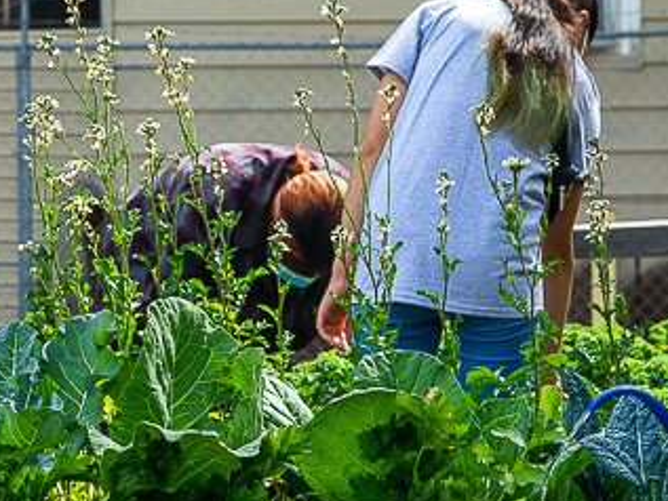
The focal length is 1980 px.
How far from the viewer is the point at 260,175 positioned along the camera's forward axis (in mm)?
4838

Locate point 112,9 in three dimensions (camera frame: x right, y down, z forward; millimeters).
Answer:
(-1093, -1191, 9774)

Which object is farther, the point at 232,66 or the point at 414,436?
the point at 232,66

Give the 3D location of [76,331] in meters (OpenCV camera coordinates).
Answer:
(-0.37, 0.12, 2.82)

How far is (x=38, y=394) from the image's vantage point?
9.50 feet

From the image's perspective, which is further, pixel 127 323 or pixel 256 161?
pixel 256 161

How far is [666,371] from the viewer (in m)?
4.49

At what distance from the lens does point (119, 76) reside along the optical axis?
9980 millimetres

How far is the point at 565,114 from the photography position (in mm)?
4413

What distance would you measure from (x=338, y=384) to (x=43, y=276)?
553mm

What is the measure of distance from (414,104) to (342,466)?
204 centimetres

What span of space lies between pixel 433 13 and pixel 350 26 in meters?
5.43

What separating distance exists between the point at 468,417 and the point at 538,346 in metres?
0.31

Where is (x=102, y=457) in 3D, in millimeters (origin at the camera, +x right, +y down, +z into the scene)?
(-304, 272, 2599)

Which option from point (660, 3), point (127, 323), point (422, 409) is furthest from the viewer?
point (660, 3)

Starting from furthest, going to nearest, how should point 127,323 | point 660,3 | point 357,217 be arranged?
point 660,3 > point 357,217 > point 127,323

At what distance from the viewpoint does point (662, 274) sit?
9296 millimetres

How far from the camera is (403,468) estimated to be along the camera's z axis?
2554 mm

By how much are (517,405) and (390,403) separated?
416mm

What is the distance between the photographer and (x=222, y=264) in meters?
3.20

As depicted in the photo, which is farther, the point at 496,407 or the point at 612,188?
the point at 612,188

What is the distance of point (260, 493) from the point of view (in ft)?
8.47

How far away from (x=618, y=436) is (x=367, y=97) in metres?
7.50
